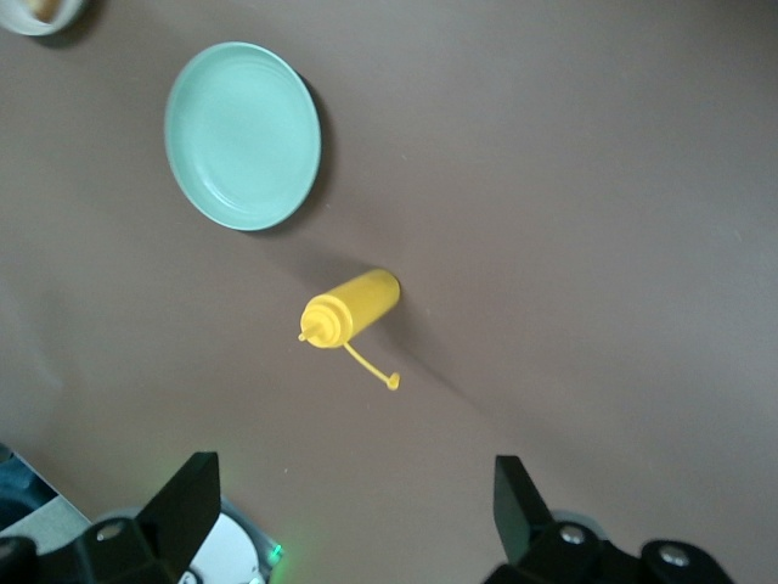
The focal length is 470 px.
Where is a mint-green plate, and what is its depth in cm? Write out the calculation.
Location: (241, 122)
Opposite edges: (243, 43), (243, 229)
Size in pixels = 229 - 43 = 186 px
Real size ≈ 19.7 cm
Depth = focal length * real size / size in pixels = 470 * 19.7 / 186 = 49.8 cm
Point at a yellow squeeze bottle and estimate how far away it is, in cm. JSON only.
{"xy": [342, 313], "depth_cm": 40.1}
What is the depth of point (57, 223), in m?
0.672
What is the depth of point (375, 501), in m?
0.609
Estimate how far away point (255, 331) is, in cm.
60.5
